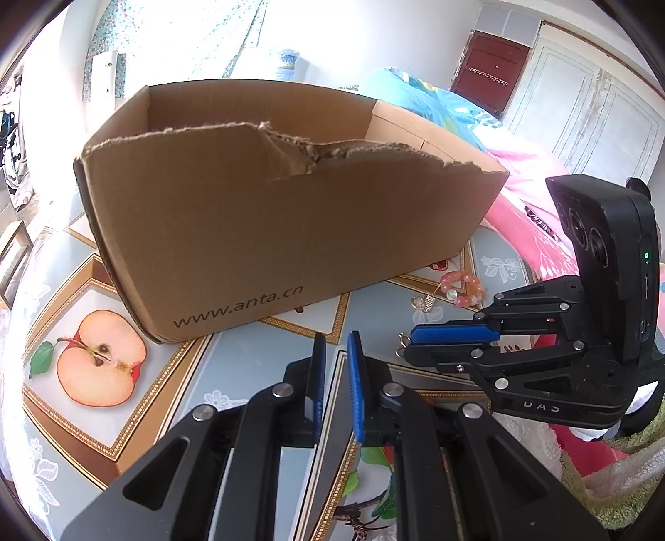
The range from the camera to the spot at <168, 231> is 76 mm.
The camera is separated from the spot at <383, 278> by 206 mm.
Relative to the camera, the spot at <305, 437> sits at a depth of 67 mm.
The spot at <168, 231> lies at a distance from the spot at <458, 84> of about 3456 mm.
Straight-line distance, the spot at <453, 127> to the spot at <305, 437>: 657 mm.
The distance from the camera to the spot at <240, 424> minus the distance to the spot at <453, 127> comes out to -418 mm.
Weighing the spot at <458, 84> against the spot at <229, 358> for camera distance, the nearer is the spot at <229, 358>.
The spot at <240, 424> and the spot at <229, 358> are 75 mm apart.
